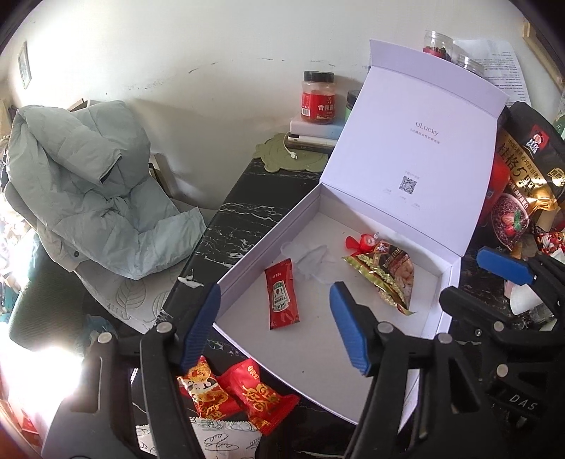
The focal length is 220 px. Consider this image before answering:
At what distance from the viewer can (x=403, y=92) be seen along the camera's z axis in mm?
232

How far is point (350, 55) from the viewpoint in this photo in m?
0.315

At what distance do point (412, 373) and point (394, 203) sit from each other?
0.663 feet

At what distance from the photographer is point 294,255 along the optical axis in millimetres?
279

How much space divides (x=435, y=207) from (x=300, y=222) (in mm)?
182

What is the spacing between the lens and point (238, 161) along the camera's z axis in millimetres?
615

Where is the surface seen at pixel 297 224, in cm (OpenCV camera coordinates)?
(2.9, -0.2, 28.5)

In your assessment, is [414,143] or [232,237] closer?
[414,143]

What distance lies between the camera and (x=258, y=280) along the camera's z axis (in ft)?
0.842

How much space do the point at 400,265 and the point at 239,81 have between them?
0.498 meters

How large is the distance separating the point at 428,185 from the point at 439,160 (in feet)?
0.130

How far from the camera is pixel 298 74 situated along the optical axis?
382 mm

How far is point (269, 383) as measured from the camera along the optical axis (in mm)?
179

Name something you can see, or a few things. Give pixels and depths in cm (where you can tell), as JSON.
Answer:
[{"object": "pale green jacket", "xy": [88, 197]}, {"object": "white box", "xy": [247, 263], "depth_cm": 22.7}, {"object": "red ketchup sachet", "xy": [281, 298], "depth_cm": 22.3}, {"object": "gold cereal packet", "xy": [390, 273], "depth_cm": 20.7}, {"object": "oat bag", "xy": [526, 184]}, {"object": "red-labelled jar", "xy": [317, 99], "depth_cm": 35.8}]

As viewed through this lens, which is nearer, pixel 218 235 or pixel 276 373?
pixel 276 373

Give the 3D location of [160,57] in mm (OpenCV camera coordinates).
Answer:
(-320, -466, 396)

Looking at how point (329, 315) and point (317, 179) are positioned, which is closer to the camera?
point (329, 315)

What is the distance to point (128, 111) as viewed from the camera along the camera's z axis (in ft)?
1.711
